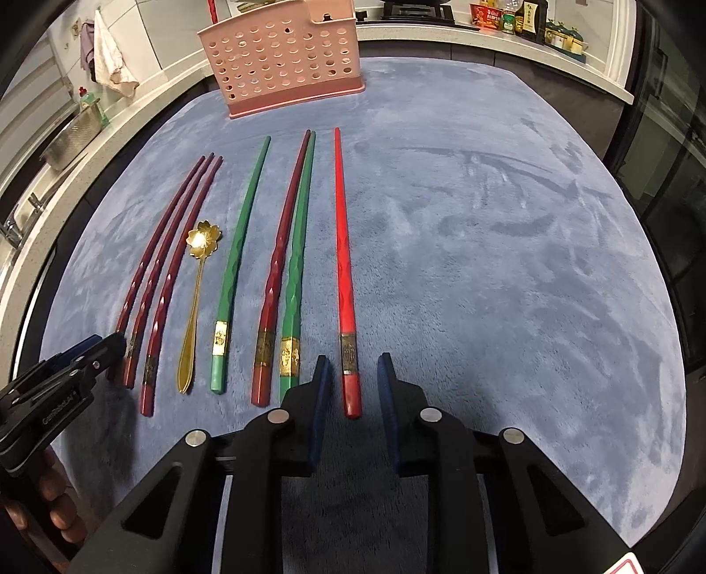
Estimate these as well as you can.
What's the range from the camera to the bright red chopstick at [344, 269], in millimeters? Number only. 149
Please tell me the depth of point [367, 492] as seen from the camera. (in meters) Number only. 0.098
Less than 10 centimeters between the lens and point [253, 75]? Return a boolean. false
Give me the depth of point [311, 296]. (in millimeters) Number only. 147
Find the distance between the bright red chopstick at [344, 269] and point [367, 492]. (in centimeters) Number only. 11.4
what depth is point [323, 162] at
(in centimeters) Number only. 20.2
